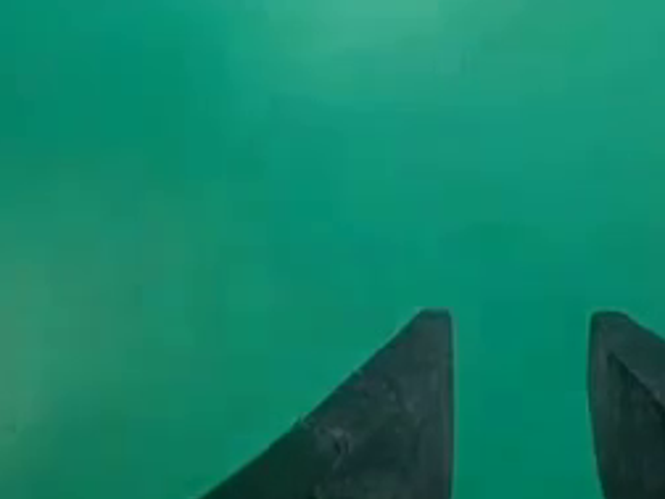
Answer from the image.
straight-line distance the surface at (207,370) to the surface at (389,201) - 3in.
lens-to-surface at (457,357) distance - 12in.
the surface at (457,357) to the surface at (27,333) straight line - 5in.
camera range to the surface at (27,333) - 10in.
depth of the surface at (442,159) - 11in.
